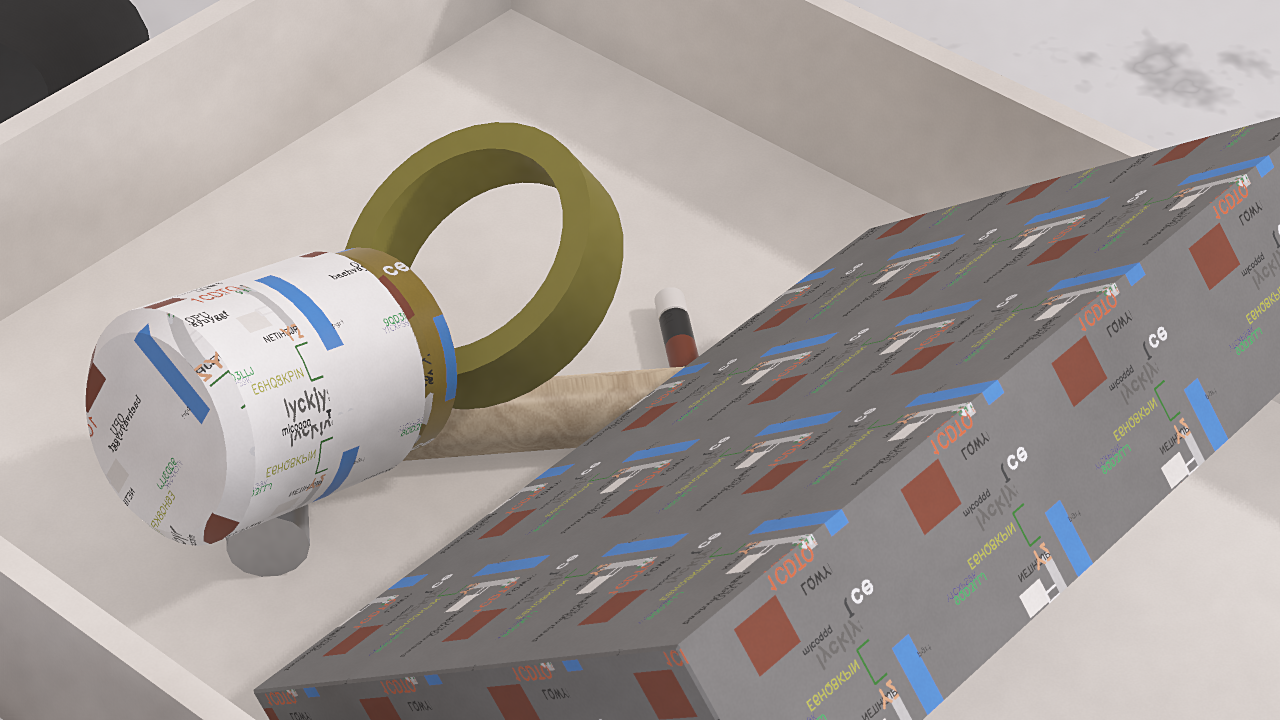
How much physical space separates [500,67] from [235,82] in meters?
0.13

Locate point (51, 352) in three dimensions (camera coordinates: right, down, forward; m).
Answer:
(-0.210, -0.003, 1.054)

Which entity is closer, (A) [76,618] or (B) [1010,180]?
(A) [76,618]

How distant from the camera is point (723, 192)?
44.36 inches

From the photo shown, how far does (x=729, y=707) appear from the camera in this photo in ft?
2.31

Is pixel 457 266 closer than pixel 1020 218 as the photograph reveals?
No

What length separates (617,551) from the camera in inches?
31.63

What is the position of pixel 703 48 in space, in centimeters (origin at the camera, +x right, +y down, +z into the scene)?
(2.5, -12.1, 115.0)

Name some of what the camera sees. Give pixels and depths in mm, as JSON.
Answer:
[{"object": "jar", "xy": [268, 391], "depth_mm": 886}]

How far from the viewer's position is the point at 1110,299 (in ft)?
2.62

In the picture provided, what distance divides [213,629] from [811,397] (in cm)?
22.4

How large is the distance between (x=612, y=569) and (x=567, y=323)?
18.8cm

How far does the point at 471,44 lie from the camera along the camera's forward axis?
1201 mm

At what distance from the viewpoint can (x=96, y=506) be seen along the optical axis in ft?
3.26

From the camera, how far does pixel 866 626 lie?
0.73 meters

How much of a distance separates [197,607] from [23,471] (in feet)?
0.30

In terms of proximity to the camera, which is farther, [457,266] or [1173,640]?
[457,266]

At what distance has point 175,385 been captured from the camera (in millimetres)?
888
